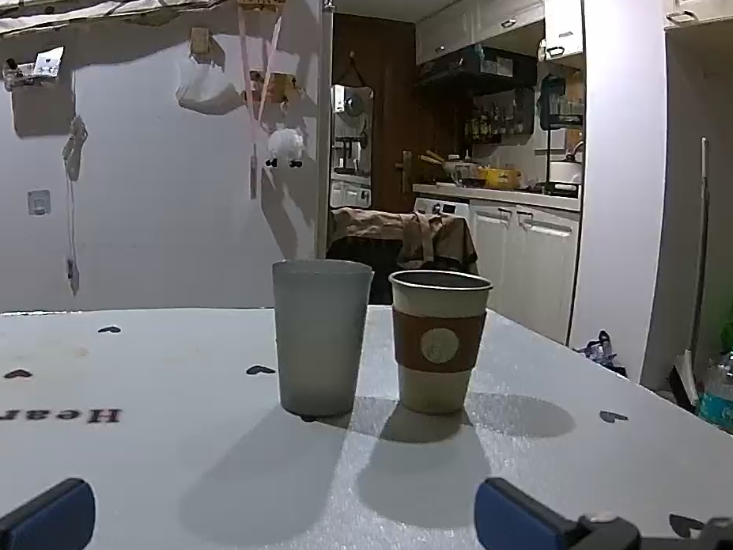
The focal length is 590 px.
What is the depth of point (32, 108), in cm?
121.2
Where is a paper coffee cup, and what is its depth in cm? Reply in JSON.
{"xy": [436, 307], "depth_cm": 43.3}
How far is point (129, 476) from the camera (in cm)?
35.5
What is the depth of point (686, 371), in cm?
153.7
